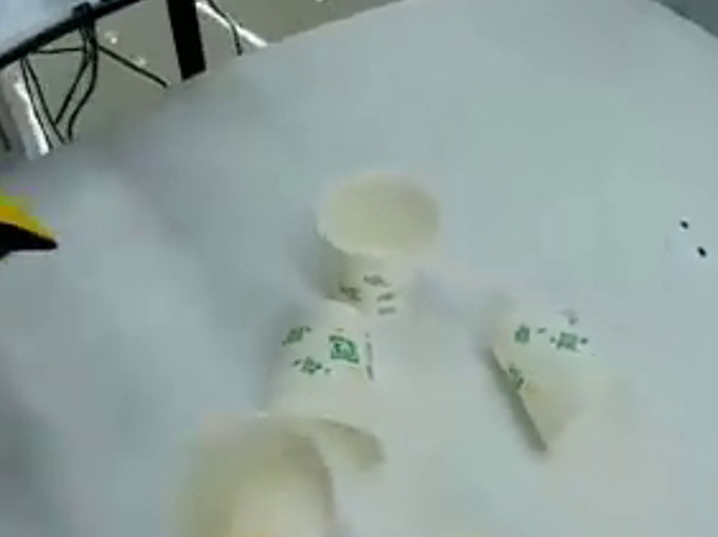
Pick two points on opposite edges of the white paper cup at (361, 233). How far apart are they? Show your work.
Actual size ≈ 6.7 cm
Endpoints: (318, 213), (421, 262)
Size in pixels = √((421 − 318)² + (262 − 213)²) = 114 px
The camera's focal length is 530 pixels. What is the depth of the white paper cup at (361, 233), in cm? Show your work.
Distance from the camera = focal length × actual size / size in pixels = 530 × 6.7 / 114 = 31.1 cm
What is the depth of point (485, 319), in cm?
37.0
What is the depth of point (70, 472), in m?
0.288
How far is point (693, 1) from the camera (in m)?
0.746
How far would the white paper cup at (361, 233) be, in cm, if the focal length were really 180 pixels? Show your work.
Distance from the camera = focal length × actual size / size in pixels = 180 × 6.7 / 114 = 10.6 cm
